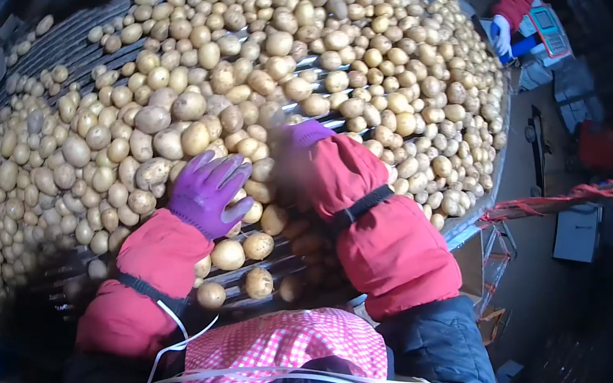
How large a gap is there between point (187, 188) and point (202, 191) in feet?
0.082

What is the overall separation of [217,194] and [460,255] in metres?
0.548

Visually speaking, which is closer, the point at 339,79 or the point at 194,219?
the point at 194,219

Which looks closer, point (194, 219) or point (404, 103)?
point (194, 219)

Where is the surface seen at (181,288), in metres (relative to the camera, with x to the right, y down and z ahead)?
(-0.171, 0.140, 0.307)

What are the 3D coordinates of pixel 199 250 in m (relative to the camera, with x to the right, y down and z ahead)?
(-0.152, 0.087, 0.337)

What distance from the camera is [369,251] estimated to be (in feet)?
0.907

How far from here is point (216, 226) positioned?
348 mm

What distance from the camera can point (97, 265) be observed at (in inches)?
13.75

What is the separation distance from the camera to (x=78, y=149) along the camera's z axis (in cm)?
28.8

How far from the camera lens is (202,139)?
0.350m

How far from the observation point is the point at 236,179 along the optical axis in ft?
1.145

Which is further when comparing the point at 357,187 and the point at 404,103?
the point at 404,103

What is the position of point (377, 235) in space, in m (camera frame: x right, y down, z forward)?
(0.079, 0.049, 0.273)

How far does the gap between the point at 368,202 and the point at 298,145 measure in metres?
0.137

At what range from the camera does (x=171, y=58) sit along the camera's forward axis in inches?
15.68

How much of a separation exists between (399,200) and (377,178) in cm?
4.0

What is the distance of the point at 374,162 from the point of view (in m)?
0.310

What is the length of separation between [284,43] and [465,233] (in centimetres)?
58.2

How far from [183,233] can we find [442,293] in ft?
1.075

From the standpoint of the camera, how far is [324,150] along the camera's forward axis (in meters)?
0.322
